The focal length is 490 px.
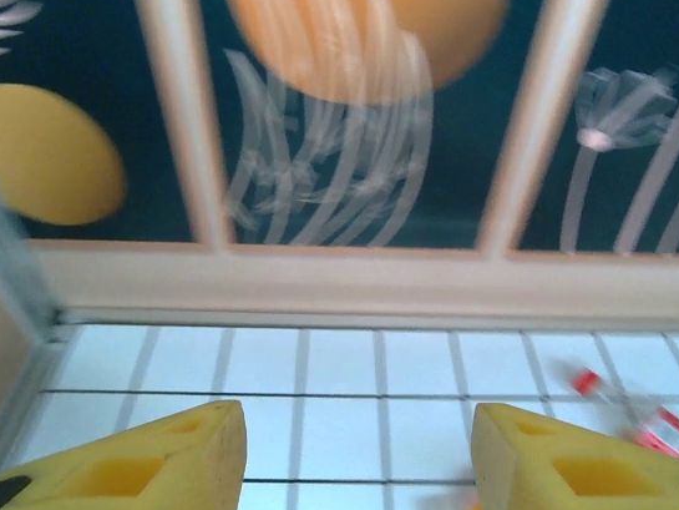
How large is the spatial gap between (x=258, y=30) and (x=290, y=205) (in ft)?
0.65

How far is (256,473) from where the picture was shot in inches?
20.78

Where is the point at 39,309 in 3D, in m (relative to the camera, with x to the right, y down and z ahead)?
(-0.409, 0.075, 0.678)

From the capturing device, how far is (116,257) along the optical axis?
2.098ft

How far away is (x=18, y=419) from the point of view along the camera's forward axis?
1.871ft

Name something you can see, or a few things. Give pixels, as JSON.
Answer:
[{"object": "red-capped bottle", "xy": [638, 415]}]

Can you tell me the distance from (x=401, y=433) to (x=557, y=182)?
1.097 feet

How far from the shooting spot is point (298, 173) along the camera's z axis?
0.54m

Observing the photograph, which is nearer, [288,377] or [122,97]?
[122,97]

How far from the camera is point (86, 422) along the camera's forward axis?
568mm

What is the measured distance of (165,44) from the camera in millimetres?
444

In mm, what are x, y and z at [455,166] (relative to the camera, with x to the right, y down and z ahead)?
(126, -96, 532)

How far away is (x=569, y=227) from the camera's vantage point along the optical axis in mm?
590

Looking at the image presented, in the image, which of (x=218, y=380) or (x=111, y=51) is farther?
(x=218, y=380)

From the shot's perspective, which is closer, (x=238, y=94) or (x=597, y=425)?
(x=238, y=94)

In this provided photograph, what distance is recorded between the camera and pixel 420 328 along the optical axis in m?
0.67

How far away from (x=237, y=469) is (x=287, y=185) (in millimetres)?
480

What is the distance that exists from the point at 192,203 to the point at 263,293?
0.556 ft
